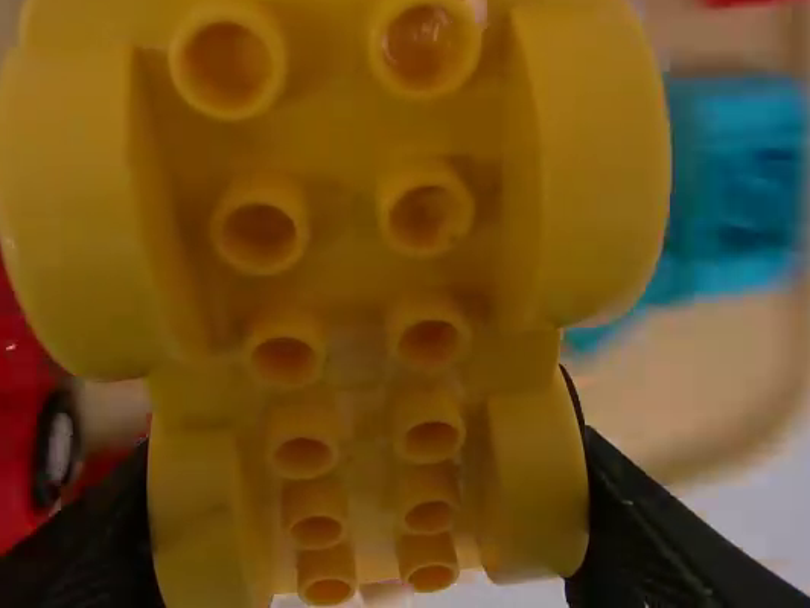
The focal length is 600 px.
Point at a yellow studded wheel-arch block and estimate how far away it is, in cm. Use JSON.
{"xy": [331, 104], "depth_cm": 6.0}
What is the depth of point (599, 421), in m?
0.186
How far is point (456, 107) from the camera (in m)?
0.061
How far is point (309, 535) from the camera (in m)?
0.085
